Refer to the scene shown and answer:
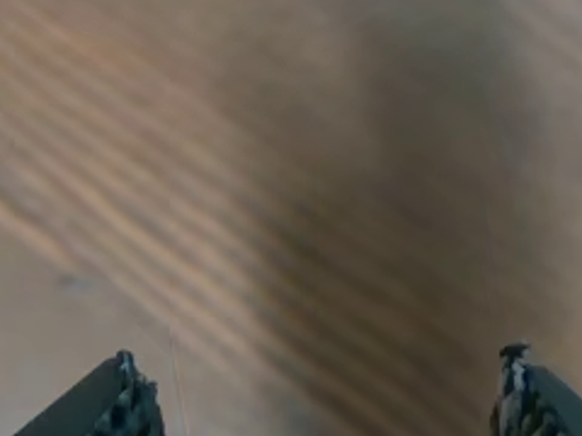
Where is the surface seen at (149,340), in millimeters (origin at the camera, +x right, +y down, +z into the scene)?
(-49, 42, 286)

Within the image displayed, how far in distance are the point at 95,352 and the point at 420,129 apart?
0.498ft

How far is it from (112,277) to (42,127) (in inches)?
2.56

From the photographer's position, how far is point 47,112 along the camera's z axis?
30.5 cm

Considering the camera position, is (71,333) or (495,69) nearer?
(71,333)

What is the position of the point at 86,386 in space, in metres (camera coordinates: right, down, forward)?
(-0.022, 0.018, 0.088)

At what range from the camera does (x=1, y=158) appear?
0.298 metres

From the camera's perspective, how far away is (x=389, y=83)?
32.6cm

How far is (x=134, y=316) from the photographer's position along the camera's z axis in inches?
11.31

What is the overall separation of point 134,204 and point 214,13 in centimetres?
8.9

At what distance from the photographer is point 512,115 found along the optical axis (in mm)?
329

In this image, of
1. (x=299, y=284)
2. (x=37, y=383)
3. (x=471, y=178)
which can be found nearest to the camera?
(x=37, y=383)

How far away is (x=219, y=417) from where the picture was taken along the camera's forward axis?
0.281 meters

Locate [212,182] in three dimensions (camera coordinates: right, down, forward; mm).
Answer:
(-30, -14, 305)

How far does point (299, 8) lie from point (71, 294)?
0.149 metres

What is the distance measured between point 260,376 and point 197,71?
0.122m

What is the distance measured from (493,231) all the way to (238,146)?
0.349 feet

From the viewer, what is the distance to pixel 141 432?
0.294ft

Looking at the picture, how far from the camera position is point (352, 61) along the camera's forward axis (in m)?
0.327

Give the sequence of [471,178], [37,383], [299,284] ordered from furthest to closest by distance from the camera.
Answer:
1. [471,178]
2. [299,284]
3. [37,383]

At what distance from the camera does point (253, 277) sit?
29.6cm
